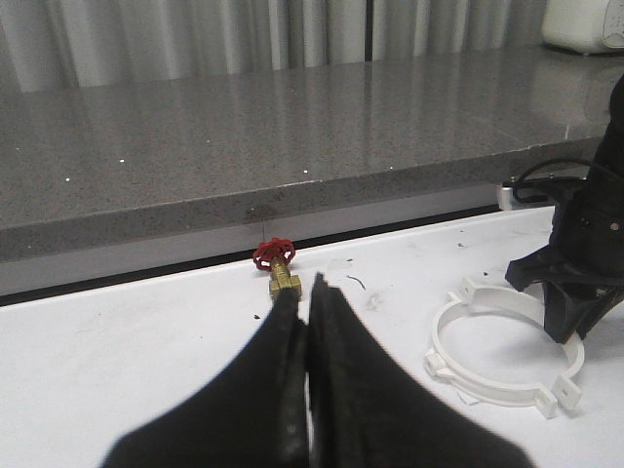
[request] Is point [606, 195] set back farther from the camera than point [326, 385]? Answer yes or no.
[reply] Yes
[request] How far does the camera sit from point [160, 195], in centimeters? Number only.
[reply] 57.1
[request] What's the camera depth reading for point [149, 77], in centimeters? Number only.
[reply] 112.2
